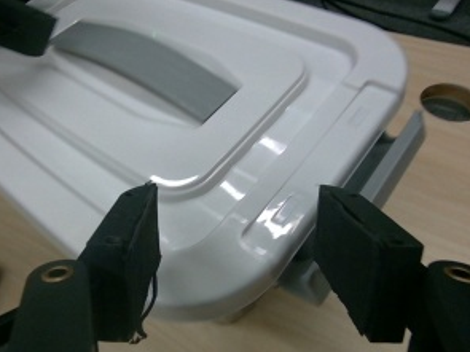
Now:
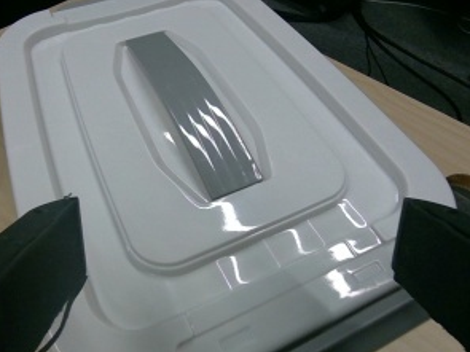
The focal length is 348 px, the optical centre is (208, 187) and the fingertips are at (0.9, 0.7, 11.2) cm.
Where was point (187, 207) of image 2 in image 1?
[187, 134]
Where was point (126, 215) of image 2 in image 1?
[136, 164]
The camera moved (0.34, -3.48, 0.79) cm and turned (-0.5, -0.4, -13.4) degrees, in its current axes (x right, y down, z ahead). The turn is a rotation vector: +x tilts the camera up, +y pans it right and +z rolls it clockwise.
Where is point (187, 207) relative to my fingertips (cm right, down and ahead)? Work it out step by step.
Same point in image 1: (187, 134)
Lens distortion: small
With the camera's turn undone = (187, 134) rotated by (0.5, 0.4, 13.4) degrees = (203, 128)
Disparity in y = 128 - 207 = -79 px
Pixels from centre = 128 - 187 = -59 px
Depth = (focal length * move down - pixels from centre * move ahead) / disparity = (348 * (-3.48) - (-59) * 0.79) / (-79) = (-1211.04 - (-46.61)) / (-79) = -1164.43 / (-79) = 14.7 cm
Right of the camera = (x - centre x) * depth / focal length = (187 - 208) * 14.7 / 348 = -0.9 cm
Down from the camera = (y - centre y) * depth / focal length = (207 - 187) * 14.7 / 348 = 0.8 cm
From the fingertips = (right, down, depth) - fingertips = (-0.9, 0.8, 14.7) - (0.9, 0.7, 11.2) = (-1.8, 0.1, 3.5) cm
Between the fingers? no
